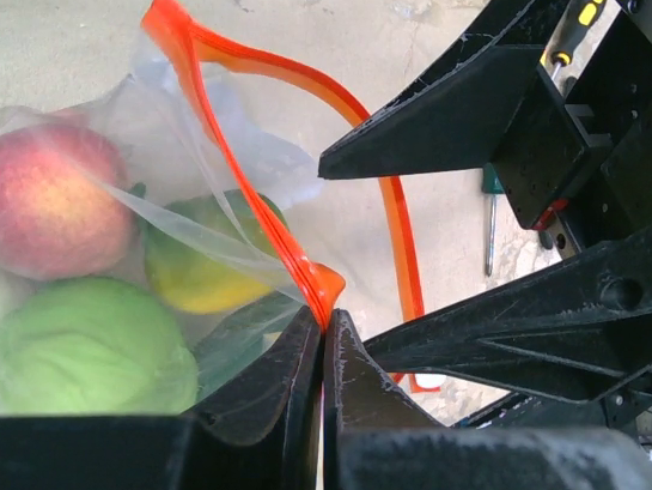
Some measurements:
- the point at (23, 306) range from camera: 0.228 metres
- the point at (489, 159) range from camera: 0.221 metres
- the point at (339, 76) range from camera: 0.391 metres
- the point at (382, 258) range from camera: 0.415 metres
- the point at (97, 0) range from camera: 0.317 metres
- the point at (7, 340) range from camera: 0.214 metres
